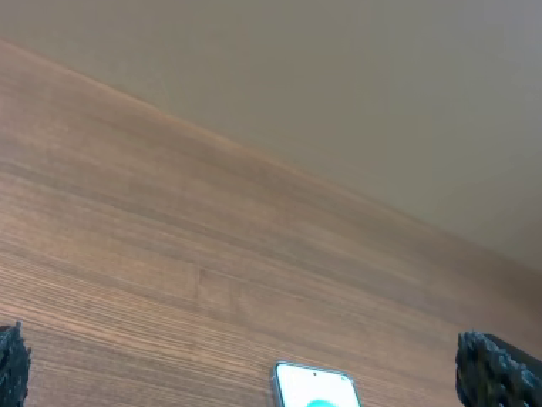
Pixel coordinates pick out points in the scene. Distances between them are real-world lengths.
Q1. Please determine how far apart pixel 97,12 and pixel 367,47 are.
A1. About 13.1 inches, straight-line.

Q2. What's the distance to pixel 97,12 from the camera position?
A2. 20.6 inches or so.

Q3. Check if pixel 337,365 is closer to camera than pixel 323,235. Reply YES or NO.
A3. YES.

